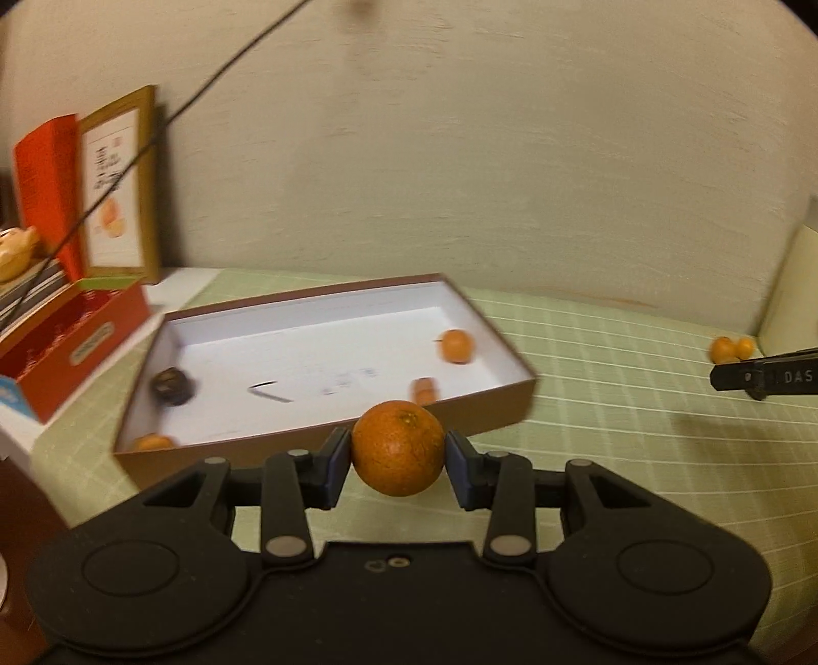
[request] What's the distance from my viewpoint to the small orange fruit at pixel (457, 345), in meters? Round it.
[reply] The small orange fruit at pixel (457, 345) sits about 0.35 meters away.
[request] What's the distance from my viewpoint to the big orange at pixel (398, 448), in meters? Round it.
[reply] The big orange at pixel (398, 448) sits about 0.13 meters away.
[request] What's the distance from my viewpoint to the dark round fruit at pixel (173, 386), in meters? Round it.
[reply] The dark round fruit at pixel (173, 386) sits about 0.30 meters away.
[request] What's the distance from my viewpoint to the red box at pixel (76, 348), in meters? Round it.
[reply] The red box at pixel (76, 348) sits about 0.31 meters away.
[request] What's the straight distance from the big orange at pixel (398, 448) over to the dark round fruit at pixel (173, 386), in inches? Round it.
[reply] Best guess: 10 inches.
